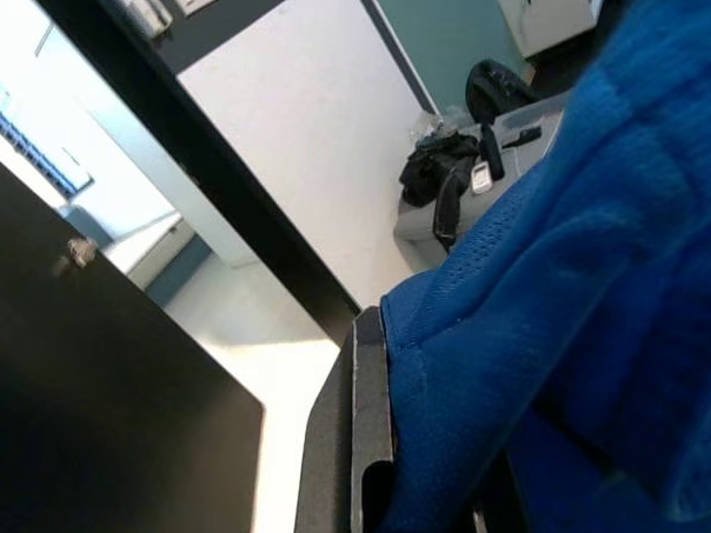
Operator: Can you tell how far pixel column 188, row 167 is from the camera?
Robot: 1.013 m
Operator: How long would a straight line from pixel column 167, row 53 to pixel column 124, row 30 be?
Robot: 0.080 m
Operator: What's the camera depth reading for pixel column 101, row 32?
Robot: 0.871 m
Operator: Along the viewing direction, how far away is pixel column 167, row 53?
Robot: 0.899 m
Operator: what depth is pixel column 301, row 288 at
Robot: 1.142 m
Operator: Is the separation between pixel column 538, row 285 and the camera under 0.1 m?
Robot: Yes
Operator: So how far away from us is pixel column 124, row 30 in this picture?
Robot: 0.858 m
